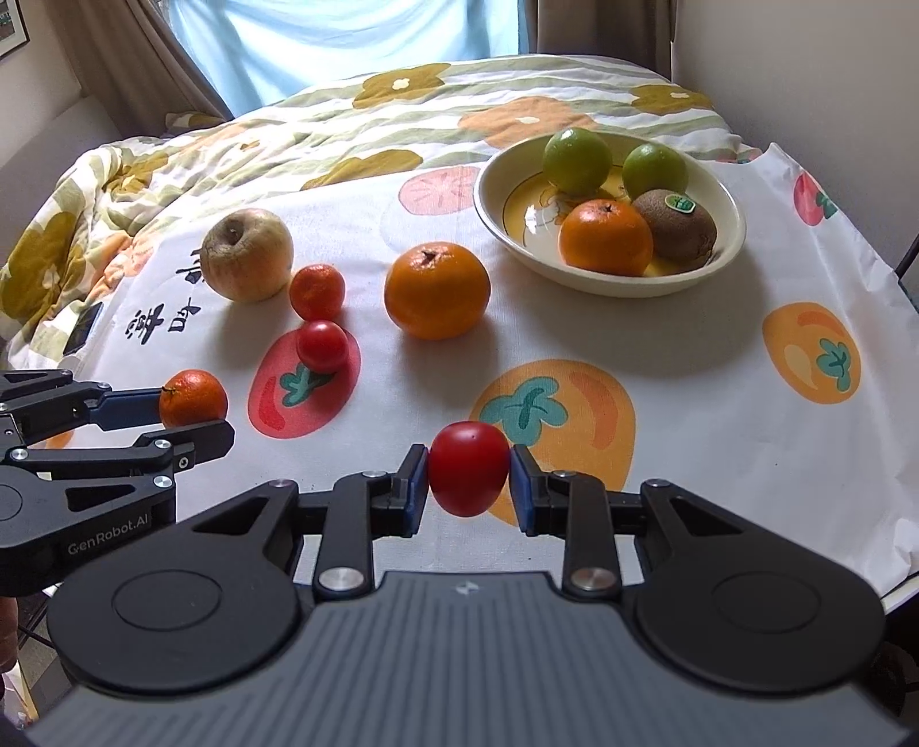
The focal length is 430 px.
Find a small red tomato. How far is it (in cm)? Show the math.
Location: (470, 455)
Edges: (468, 421), (468, 516)
Span in the image = 516 - 421 = 95 px
True span ≈ 3.2 cm
Depth = focal length · true span / span in the image = 430 · 3.2 / 95 = 14.5 cm
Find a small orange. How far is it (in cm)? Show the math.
Location: (438, 286)
Edges: (384, 291), (490, 291)
Span in the image = 490 - 384 = 106 px
True span ≈ 5.9 cm
Depth = focal length · true span / span in the image = 430 · 5.9 / 106 = 23.9 cm
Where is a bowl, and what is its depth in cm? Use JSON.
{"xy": [518, 205], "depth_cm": 31.7}
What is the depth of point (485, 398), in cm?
23.0
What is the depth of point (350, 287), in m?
0.296
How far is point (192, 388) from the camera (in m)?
0.168
